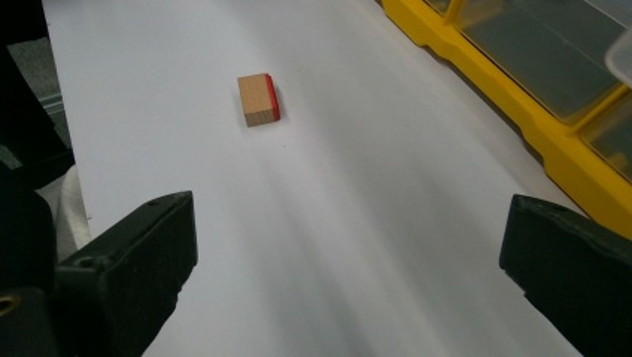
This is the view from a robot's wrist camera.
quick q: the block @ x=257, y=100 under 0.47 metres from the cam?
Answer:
Yes
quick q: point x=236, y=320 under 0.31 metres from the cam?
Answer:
Yes
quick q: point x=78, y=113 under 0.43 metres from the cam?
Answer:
Yes
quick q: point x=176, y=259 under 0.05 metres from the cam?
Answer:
No
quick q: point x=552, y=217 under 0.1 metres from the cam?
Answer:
Yes
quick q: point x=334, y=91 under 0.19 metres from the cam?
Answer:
No
